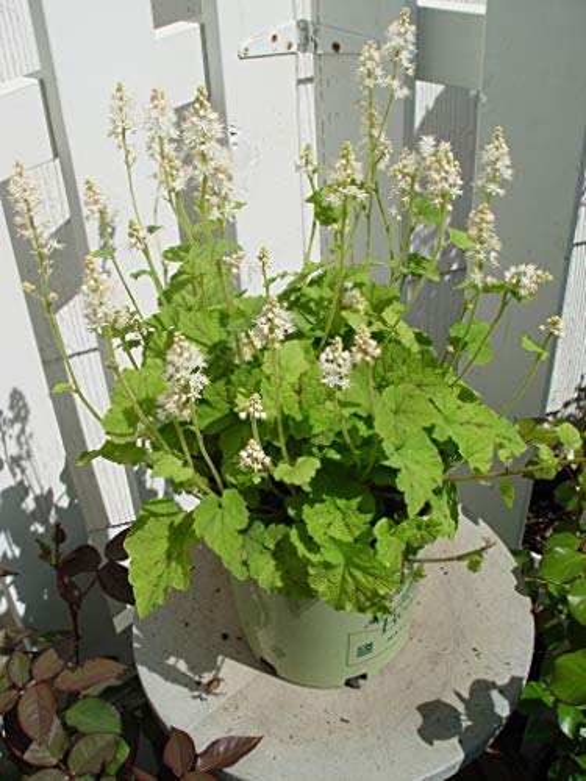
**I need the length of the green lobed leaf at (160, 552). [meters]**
0.097 m

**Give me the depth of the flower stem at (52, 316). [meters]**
0.977 m

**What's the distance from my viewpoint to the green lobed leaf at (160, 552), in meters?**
0.989 m

